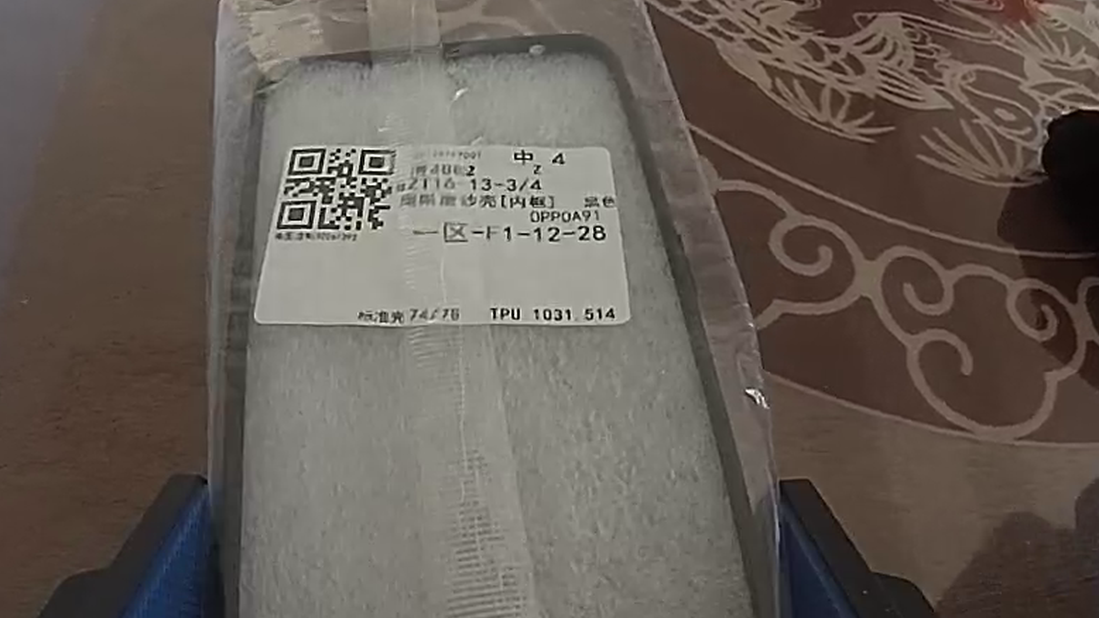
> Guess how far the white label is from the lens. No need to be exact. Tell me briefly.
0.15 m from the camera.
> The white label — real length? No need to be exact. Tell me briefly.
0.06 m or so.
